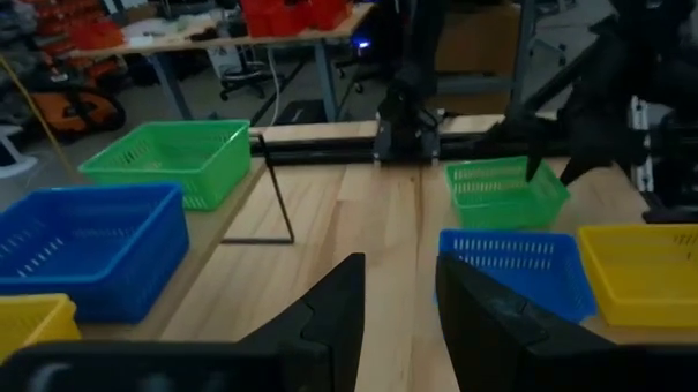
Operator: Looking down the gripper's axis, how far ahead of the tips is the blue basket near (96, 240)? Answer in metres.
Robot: 0.225 m in the pointing direction.
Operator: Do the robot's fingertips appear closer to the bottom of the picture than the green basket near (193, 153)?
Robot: Yes.
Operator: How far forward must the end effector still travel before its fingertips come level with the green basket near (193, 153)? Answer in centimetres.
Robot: Looks like 35.7 cm.
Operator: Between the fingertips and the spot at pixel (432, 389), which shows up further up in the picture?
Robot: In the picture, the fingertips appear further up.
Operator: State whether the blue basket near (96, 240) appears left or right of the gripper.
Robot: Left, I think.
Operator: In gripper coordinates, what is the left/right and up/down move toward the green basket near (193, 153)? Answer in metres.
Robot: Move the gripper 0.231 m to the left and 0.037 m down.
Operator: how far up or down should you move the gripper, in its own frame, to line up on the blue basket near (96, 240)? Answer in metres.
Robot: The TCP, moving up or down in the end effector's frame to center on the blue basket near (96, 240), needs to go 0.094 m down.
